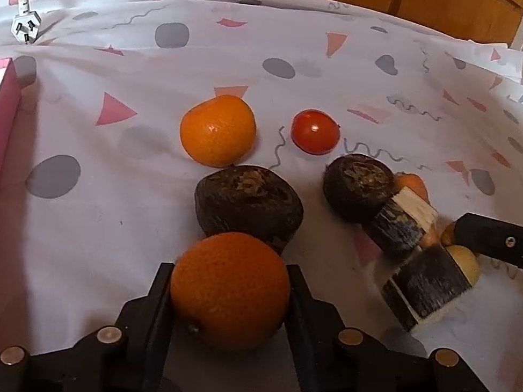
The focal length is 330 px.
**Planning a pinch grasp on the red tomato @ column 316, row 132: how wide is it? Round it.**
around 3 centimetres

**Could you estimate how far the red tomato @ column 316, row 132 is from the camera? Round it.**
around 19 centimetres

